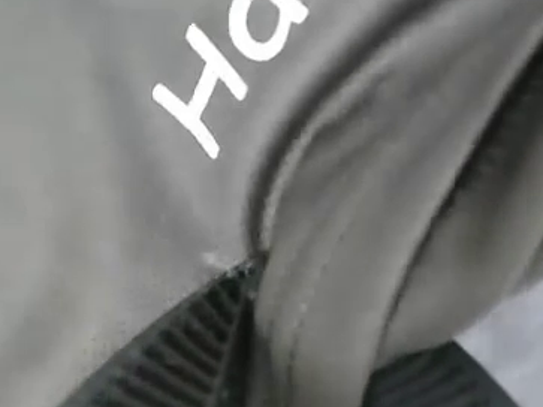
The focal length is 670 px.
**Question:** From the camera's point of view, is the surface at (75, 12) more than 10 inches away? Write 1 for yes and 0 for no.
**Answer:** 0

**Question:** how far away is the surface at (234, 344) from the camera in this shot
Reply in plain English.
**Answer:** The range from the camera to the surface at (234, 344) is 4.3 inches.

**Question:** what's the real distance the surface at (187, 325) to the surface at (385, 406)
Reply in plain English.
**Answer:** The surface at (385, 406) lies at a distance from the surface at (187, 325) of about 1.3 inches.

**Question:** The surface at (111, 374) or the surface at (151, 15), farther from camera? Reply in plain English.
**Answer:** Checking the surface at (111, 374) against the surface at (151, 15), the farther from the camera turns out to be the surface at (151, 15).

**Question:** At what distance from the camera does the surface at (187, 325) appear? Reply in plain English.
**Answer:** From where the picture was taken, the surface at (187, 325) is about 4.3 inches away.

